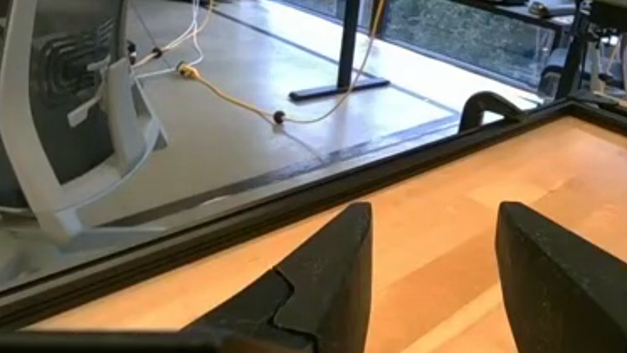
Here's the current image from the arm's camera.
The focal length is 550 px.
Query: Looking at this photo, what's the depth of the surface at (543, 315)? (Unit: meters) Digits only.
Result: 0.079
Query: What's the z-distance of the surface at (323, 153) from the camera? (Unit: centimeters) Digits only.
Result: 215.7
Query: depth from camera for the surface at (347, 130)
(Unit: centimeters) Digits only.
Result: 237.8
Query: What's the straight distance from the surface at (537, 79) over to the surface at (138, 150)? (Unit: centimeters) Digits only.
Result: 251.1
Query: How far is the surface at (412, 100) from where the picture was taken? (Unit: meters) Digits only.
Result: 2.781
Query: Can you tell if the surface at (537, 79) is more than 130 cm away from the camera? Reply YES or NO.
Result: YES.
